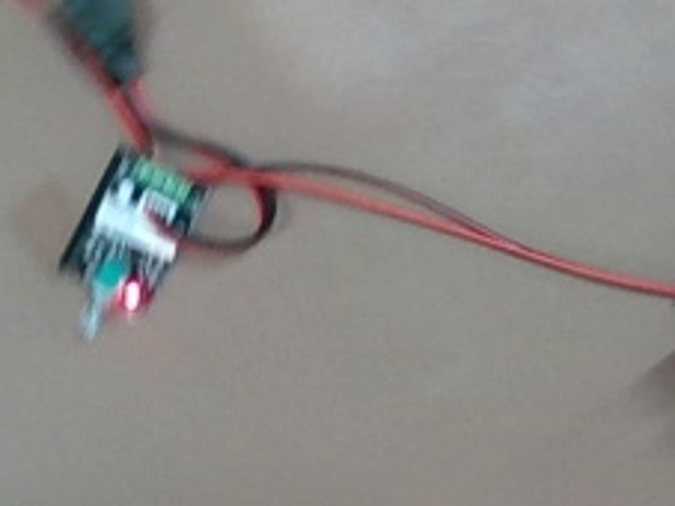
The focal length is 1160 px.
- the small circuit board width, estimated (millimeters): 35
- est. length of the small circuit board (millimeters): 66
